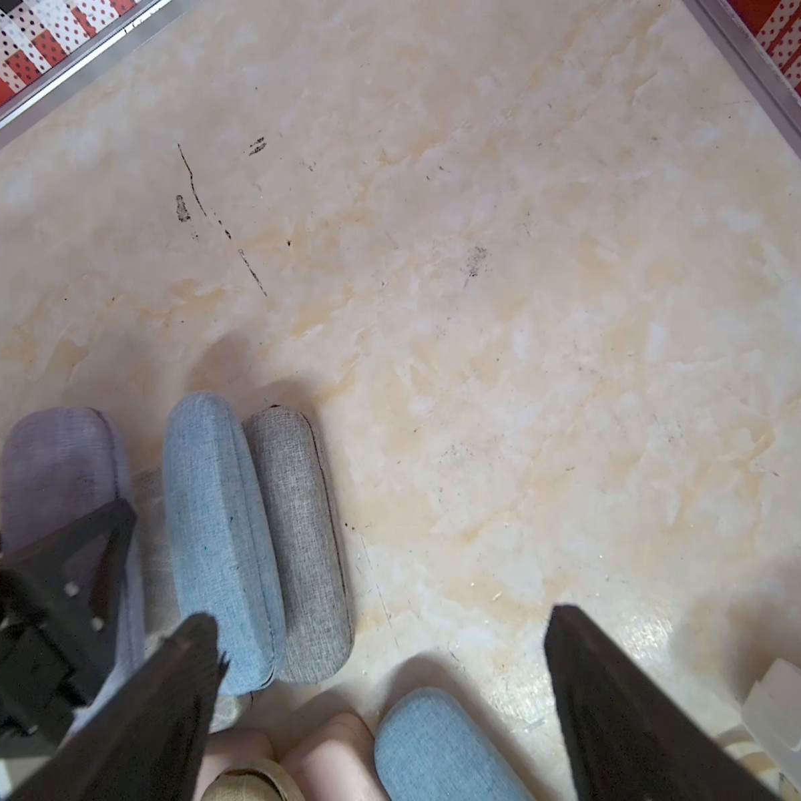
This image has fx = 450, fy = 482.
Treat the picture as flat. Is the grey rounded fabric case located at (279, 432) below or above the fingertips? above
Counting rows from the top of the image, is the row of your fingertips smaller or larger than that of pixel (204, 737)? smaller
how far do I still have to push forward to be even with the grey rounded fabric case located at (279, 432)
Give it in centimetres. 18.9
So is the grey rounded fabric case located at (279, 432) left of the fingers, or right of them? left
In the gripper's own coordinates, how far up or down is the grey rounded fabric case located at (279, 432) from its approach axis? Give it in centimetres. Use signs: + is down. 6.3
